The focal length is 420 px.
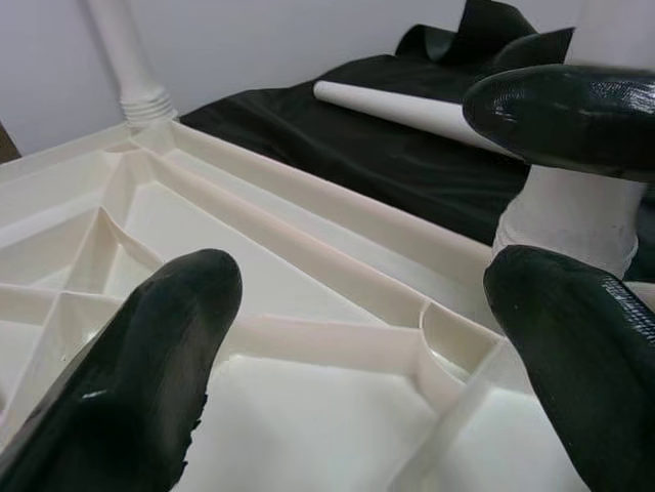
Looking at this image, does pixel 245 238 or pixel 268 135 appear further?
pixel 268 135

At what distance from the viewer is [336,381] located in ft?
0.583

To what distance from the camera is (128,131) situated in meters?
0.431

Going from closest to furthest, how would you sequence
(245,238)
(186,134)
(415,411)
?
(415,411) → (245,238) → (186,134)

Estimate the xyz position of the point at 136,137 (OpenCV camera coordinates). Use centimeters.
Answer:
(-19.7, -11.0, 42.4)

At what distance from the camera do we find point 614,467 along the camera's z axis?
0.206 ft

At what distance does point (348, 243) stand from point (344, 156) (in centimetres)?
15.2

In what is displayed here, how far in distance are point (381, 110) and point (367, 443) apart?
366 mm

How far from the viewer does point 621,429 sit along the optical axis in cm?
6.2

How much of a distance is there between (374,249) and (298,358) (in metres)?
0.090

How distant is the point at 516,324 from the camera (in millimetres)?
90

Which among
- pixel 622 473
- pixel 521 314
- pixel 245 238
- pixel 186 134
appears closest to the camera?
pixel 622 473

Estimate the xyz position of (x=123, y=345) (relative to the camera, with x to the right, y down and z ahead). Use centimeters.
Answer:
(-3.0, 1.5, 6.1)

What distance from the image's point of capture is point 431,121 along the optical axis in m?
0.406

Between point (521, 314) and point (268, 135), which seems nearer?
point (521, 314)

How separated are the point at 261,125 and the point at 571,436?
0.439 metres

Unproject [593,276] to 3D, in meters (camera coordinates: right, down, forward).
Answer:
(0.047, 0.006, 0.073)

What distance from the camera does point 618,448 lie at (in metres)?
0.062

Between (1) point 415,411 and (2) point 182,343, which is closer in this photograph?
(2) point 182,343

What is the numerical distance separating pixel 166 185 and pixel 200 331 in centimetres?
31.8

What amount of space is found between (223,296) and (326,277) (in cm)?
15.2

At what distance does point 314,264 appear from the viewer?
24.8 cm

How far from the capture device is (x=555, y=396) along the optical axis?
0.252 feet
